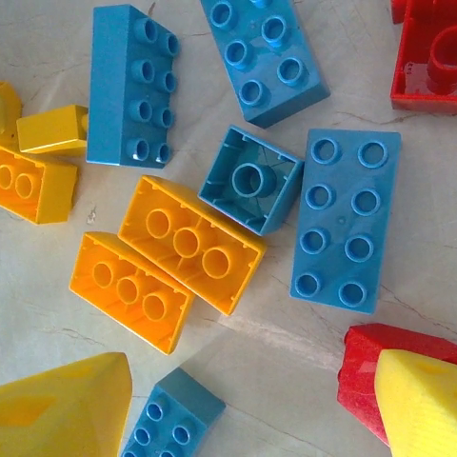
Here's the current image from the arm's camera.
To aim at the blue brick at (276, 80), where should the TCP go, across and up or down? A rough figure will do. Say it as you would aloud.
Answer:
right by one centimetre, up by six centimetres
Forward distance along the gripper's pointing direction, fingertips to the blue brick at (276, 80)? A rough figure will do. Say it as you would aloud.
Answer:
eight centimetres
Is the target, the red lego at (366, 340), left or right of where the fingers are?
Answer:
right
